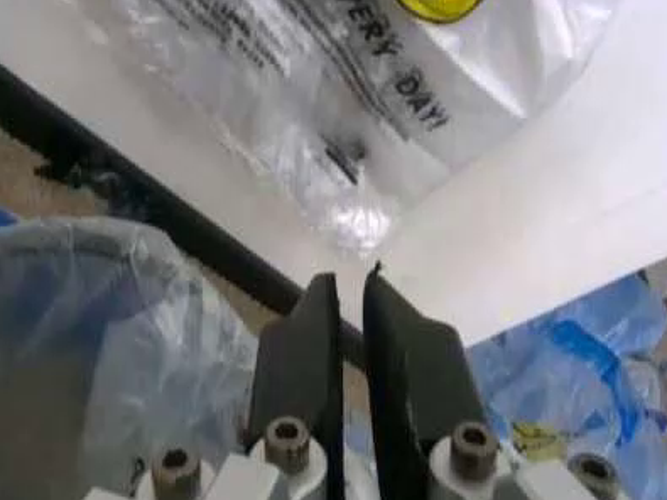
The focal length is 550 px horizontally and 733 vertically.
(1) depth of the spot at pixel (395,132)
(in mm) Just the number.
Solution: 416
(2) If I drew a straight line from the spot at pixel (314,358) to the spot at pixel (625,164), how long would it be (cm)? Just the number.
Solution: 53.5
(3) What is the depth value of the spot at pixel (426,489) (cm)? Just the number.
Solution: 9.0
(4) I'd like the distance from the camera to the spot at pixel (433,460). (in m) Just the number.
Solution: 0.088
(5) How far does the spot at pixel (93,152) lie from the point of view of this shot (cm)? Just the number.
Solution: 51.4
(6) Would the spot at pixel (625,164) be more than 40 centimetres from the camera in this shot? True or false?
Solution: true
